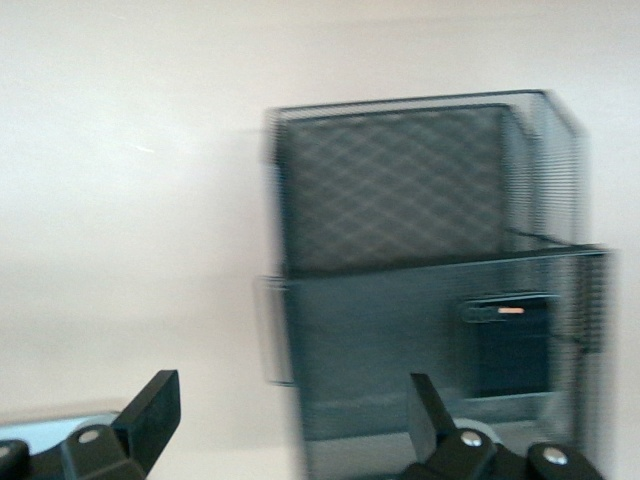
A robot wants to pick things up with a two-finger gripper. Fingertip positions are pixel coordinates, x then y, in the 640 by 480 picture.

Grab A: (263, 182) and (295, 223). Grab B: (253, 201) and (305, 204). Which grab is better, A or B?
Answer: B

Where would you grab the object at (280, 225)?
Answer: [[265, 200], [293, 199]]

